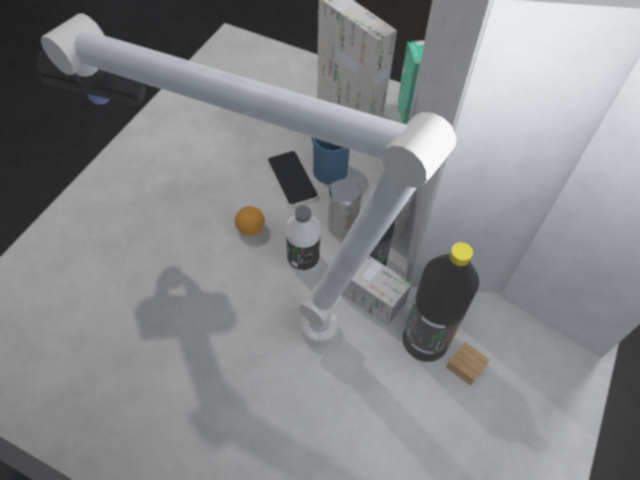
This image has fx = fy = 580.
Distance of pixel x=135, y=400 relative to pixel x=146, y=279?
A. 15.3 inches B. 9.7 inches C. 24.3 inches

B. 9.7 inches

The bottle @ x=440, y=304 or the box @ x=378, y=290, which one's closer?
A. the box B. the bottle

B. the bottle

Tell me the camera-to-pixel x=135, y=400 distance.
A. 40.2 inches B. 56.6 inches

A. 40.2 inches

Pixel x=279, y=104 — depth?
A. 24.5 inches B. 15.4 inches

A. 24.5 inches

